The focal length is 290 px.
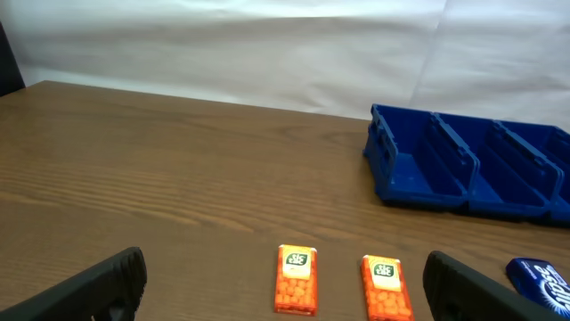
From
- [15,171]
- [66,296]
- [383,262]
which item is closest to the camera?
[66,296]

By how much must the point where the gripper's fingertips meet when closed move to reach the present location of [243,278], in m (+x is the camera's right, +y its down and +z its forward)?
(-0.034, 0.076, 0.177)

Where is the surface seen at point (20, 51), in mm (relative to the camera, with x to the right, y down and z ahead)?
(-556, -237, 618)

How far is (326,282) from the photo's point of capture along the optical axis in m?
0.28

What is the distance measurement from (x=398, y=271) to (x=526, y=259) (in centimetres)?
13.7

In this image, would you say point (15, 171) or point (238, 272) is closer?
point (238, 272)

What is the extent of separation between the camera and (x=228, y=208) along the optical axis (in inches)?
13.91

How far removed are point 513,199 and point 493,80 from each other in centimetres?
26.0

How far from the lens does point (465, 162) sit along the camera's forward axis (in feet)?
1.16

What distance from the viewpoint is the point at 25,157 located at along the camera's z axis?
0.40m

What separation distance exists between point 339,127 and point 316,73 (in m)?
0.12

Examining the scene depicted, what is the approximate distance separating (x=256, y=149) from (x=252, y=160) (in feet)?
0.11

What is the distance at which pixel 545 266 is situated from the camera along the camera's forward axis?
0.28 meters

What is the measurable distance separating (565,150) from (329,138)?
13.72 inches

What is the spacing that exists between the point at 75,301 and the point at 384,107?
455mm

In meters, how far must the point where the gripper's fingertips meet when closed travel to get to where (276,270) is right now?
0.20

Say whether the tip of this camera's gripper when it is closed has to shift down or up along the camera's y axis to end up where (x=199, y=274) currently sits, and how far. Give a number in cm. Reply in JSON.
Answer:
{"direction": "down", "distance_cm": 7.1}

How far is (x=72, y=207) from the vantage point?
33.0cm

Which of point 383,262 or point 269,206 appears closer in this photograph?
point 383,262

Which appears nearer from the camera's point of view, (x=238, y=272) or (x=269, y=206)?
(x=238, y=272)

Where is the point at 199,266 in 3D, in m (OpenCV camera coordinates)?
(-0.077, 0.102, 0.281)

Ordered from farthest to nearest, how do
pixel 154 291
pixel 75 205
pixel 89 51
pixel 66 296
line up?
pixel 89 51 > pixel 75 205 > pixel 154 291 > pixel 66 296

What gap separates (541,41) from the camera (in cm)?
49.4

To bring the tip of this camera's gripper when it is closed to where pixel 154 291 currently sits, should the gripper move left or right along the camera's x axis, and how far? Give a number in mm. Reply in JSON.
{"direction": "left", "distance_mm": 111}

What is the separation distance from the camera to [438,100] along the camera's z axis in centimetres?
56.2

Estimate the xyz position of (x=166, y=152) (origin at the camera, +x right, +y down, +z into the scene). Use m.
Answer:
(-0.173, -0.013, 0.443)

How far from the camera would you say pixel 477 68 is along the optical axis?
525 millimetres
